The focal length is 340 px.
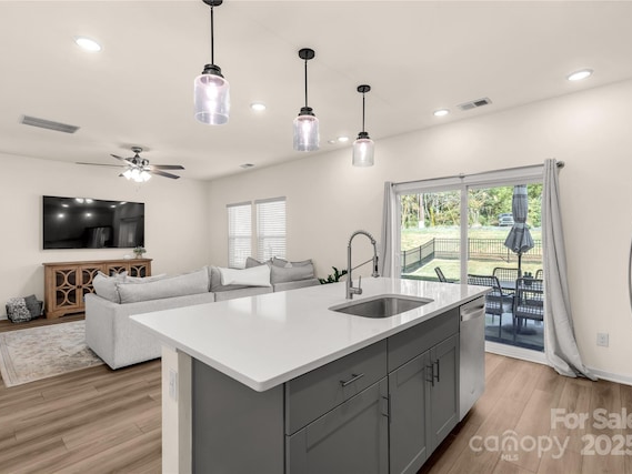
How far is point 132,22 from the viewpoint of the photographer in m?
2.14

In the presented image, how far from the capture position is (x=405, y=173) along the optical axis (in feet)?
14.7

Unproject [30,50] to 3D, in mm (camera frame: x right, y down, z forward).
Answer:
(-2089, -1364, 2426)

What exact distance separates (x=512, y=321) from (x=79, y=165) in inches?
285

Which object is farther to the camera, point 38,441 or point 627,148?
point 627,148

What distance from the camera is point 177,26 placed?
7.17 ft

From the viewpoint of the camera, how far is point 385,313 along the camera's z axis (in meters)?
2.39

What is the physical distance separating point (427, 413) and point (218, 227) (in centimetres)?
668

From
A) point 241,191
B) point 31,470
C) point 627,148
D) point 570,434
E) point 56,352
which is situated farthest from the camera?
point 241,191

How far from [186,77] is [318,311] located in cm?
237

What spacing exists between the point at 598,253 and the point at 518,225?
0.73 meters

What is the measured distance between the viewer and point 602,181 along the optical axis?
10.3 feet

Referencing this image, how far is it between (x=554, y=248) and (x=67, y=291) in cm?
685

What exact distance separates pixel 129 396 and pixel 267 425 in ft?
7.25

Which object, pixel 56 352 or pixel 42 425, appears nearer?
pixel 42 425

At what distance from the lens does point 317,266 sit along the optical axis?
5583 millimetres

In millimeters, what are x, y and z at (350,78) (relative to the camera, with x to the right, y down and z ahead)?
(295, -1376, 2928)

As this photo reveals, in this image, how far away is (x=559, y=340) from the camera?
3.25 meters

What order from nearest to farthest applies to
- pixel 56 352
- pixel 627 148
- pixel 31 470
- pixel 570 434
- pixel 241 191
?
pixel 31 470, pixel 570 434, pixel 627 148, pixel 56 352, pixel 241 191

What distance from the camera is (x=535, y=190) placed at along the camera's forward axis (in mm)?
3594

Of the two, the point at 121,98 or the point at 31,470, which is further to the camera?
the point at 121,98

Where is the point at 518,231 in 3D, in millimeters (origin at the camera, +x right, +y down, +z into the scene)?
(2196, -60, 3713)

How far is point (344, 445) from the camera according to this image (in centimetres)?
130
